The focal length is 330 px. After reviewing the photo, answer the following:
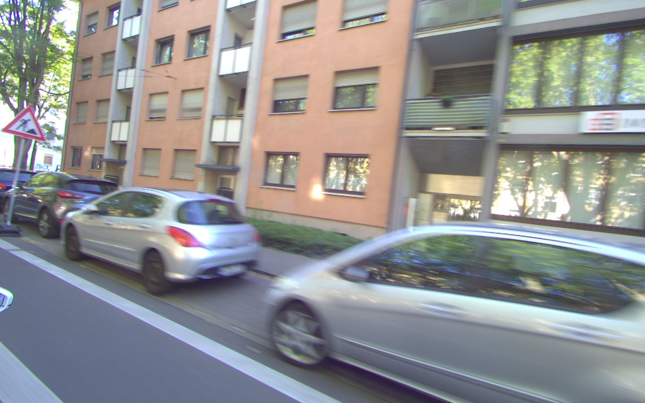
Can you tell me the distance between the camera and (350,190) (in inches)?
460

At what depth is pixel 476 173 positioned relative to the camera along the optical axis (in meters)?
10.5

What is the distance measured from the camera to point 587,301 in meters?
2.79

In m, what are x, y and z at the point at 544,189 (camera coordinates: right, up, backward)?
(5.86, 0.54, -8.83)

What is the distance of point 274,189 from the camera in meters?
13.1

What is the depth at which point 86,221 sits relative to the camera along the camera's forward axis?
586cm

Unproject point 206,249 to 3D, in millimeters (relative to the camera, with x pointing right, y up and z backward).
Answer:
(-1709, -535, -4801)

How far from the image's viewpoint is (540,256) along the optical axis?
7.87 ft

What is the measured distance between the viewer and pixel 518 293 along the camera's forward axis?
364cm

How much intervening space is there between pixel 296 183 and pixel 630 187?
9593mm

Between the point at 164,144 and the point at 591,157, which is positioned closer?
the point at 591,157

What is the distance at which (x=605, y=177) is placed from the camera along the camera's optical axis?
7.96 meters

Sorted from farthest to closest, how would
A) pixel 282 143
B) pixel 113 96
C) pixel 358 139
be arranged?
pixel 113 96
pixel 282 143
pixel 358 139

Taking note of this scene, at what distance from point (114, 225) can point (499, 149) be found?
364 inches

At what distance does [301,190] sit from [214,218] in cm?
728

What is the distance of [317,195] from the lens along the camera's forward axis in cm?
1204

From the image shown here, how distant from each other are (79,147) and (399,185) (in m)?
22.5

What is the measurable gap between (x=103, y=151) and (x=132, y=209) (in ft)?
61.4

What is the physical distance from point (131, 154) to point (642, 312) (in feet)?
68.3

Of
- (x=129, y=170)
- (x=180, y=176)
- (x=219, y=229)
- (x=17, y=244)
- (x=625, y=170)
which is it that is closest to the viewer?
(x=219, y=229)

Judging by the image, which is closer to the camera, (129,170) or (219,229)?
(219,229)

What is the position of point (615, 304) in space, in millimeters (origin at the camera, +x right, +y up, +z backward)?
(1864, -579, -2120)

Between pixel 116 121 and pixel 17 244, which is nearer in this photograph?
pixel 17 244
